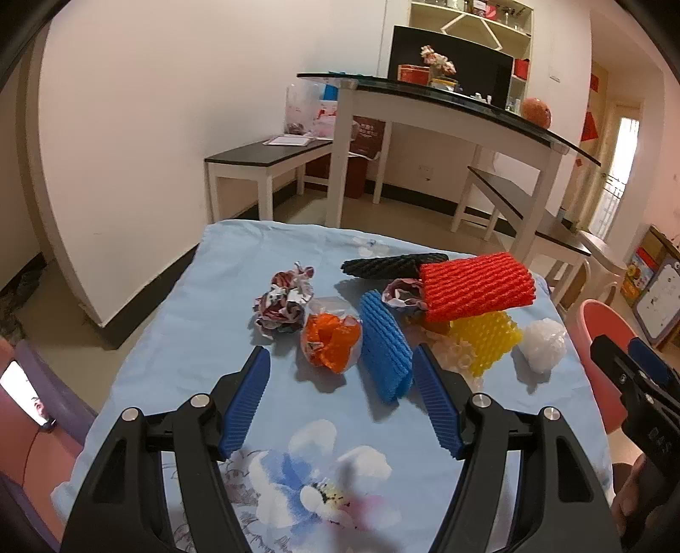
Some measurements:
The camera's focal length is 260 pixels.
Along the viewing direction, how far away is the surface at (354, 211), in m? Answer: About 1.635 metres
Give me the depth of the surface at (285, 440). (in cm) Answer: About 16.1 centimetres
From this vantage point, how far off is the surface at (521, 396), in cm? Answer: About 19.7 centimetres
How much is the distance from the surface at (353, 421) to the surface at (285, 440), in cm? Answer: About 5.4 centimetres
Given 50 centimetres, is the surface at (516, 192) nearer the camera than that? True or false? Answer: False
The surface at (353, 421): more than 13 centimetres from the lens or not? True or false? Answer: True
